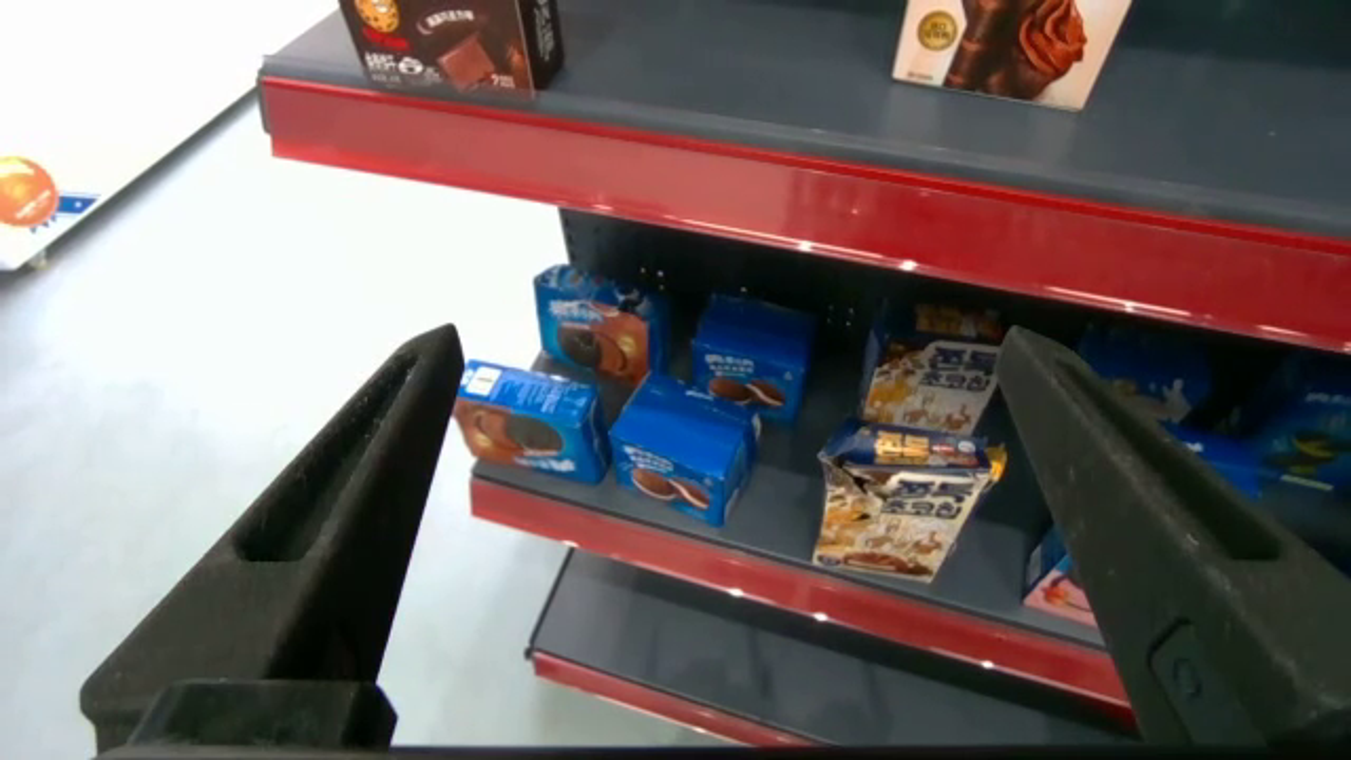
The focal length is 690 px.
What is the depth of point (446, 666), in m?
1.103
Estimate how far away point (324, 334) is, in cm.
162.2
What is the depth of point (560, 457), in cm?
63.7
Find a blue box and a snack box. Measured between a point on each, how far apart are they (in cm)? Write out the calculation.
Blue box: at (752, 340), depth ≈ 66.0 cm
Snack box: at (602, 317), depth ≈ 68.1 cm
Difference across the image ≈ 14.8 cm
Depth difference = 68.1 - 66.0 = 2.1 cm
Distance = √(difference across the image² + depth difference²) = √(14.8² + 2.1²) = 14.9 cm
